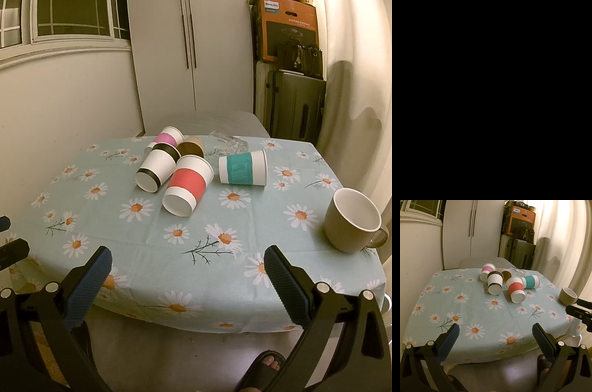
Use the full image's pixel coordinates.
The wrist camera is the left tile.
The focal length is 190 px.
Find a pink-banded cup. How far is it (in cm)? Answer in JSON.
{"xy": [166, 137], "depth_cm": 45.6}
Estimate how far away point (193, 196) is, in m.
0.300
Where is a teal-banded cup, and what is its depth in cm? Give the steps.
Position in the image: (243, 172)
Endpoints: (242, 153), (242, 185)
Size in pixels = 185 - 153 = 32 px
True size ≈ 6.1 cm
Distance = focal length × true size / size in pixels = 190 × 6.1 / 32 = 36.2 cm
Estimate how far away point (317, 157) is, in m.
0.447
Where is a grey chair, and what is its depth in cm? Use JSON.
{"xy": [213, 124], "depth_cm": 78.6}
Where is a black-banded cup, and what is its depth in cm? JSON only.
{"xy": [157, 169], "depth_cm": 36.2}
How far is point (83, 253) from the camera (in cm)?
27.4
